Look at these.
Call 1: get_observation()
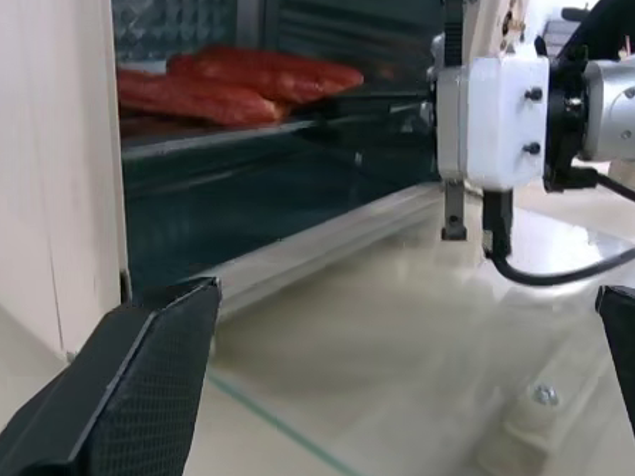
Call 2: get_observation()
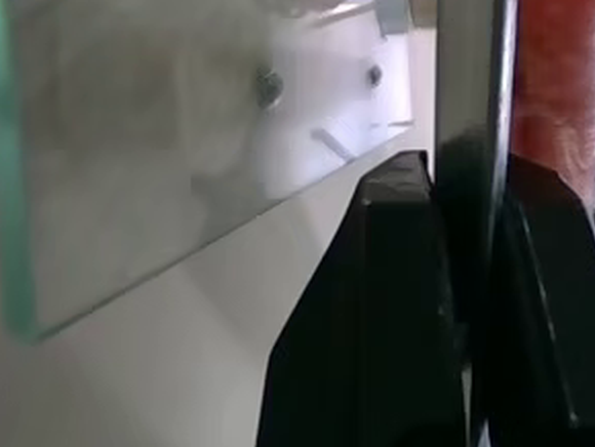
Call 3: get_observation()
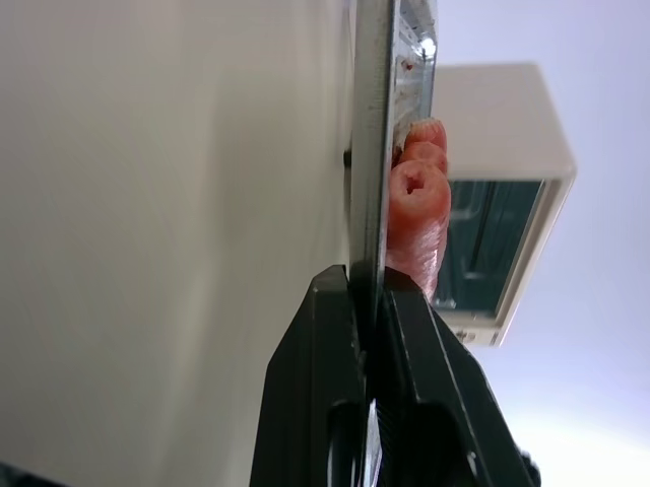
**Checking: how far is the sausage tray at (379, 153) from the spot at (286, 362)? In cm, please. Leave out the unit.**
3.7

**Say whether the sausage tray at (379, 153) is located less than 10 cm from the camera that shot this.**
Yep.

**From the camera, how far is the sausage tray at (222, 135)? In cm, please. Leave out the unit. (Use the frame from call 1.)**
31.9

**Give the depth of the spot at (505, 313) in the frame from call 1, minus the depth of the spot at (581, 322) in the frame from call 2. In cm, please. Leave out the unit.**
24.3

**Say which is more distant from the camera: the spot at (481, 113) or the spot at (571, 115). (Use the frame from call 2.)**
spot at (571, 115)

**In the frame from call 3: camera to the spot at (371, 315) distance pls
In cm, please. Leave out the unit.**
7.4

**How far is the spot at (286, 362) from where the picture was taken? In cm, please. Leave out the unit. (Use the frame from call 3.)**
6.5

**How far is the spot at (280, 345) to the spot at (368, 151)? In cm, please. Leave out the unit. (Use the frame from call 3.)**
3.6

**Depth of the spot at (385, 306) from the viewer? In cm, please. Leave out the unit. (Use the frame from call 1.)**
30.8

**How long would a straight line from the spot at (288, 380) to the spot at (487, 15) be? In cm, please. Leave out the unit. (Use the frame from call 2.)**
3.4

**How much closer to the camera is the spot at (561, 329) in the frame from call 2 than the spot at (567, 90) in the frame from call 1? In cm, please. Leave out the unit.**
17.9

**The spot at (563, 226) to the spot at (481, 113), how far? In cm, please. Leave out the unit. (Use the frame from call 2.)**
1.3

